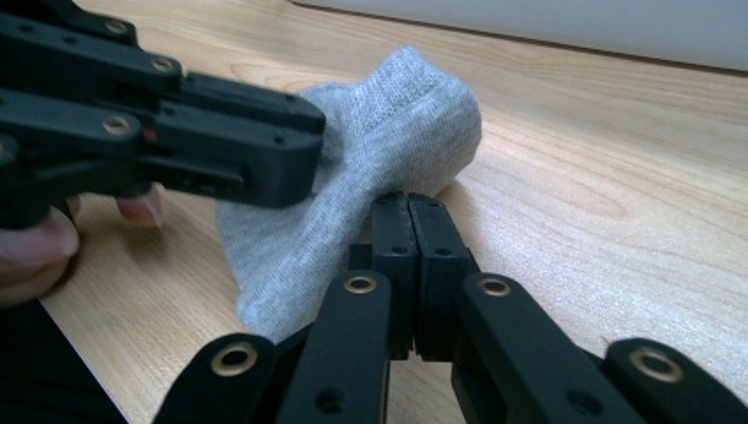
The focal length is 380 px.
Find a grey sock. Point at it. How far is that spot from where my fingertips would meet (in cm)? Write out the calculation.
Where the fingertips would meet: at (403, 234), depth ~ 11.2 cm
Grey sock: at (403, 117), depth ~ 8.5 cm
Ahead = object depth - fingertip depth = 8.5 - 11.2 = -2.7 cm
Right of the fingertips ~ -0.2 cm
Down from the fingertips ~ -2.7 cm
Total distance = sqrt(ahead**2 + right**2 + down**2) = sqrt((-2.7)**2 + (-0.2)**2 + (-2.7)**2) = 3.8 cm
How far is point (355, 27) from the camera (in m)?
0.204
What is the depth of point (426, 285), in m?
0.073
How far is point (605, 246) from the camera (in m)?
0.112
